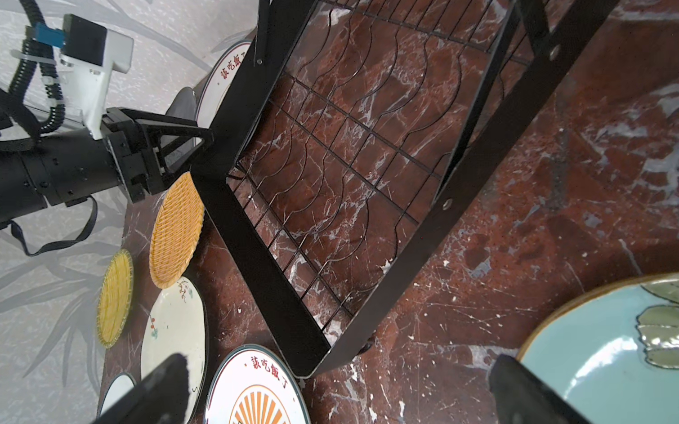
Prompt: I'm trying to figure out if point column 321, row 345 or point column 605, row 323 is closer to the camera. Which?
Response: point column 605, row 323

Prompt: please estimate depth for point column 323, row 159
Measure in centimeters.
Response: 33.8

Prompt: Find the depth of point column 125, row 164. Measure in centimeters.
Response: 27.0

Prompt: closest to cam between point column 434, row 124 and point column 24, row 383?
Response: point column 434, row 124

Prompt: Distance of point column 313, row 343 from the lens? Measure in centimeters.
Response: 25.5

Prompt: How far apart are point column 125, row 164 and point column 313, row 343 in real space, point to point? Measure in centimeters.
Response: 22.2

